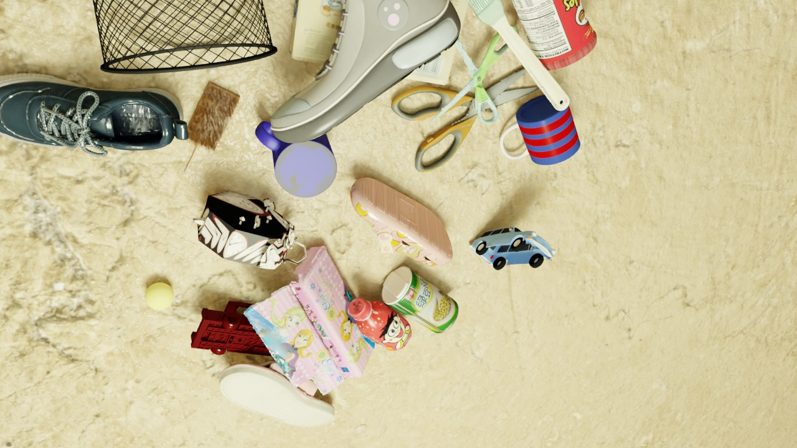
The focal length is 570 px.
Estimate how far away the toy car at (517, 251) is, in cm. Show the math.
Edge pixels: (470, 248), (548, 244)
Actual size across the view ≈ 12.2 cm
Size in the image = sqrt((548 - 470)^2 + (248 - 244)^2) = 78 px
Distance = focal length * actual size / size in the image = 570 * 12.2 / 78 = 89.2 cm
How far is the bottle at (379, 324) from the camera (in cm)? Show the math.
Edge pixels: (349, 302), (407, 342)
Actual size across the view ≈ 11.2 cm
Size in the image = sqrt((407 - 349)^2 + (342 - 302)^2) = 70 px
Distance = focal length * actual size / size in the image = 570 * 11.2 / 70 = 91.2 cm
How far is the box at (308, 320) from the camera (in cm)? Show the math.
Edge pixels: (295, 267), (363, 371)
Actual size across the view ≈ 19.3 cm
Size in the image = sqrt((363 - 295)^2 + (371 - 267)^2) = 124 px
Distance = focal length * actual size / size in the image = 570 * 19.3 / 124 = 88.7 cm
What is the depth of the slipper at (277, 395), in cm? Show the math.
Edge pixels: (221, 372), (334, 413)
Actual size across the view ≈ 20.3 cm
Size in the image = sqrt((334 - 221)^2 + (413 - 372)^2) = 120 px
Distance = focal length * actual size / size in the image = 570 * 20.3 / 120 = 96.4 cm
